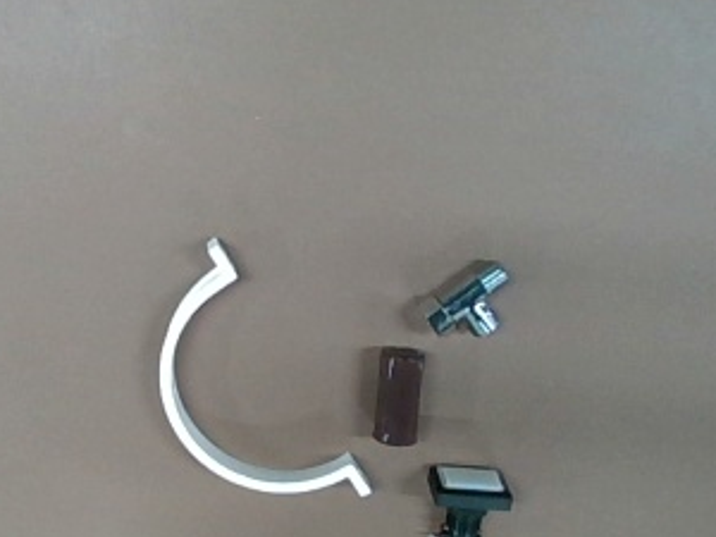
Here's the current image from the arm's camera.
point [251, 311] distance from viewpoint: 61 cm.
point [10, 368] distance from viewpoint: 60 cm.
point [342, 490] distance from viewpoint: 64 cm.
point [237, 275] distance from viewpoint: 61 cm.
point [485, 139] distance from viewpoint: 61 cm.
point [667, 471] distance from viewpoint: 67 cm.
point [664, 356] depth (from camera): 65 cm.
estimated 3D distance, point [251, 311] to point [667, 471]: 30 cm.
